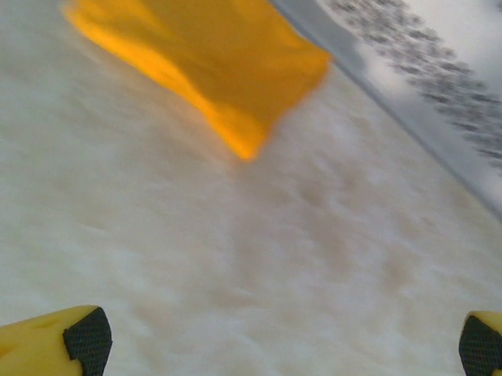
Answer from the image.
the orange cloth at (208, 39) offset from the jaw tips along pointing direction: 0.303 m
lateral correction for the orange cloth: left
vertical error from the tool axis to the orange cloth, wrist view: up 0.062 m
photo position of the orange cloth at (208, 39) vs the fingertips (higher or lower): higher
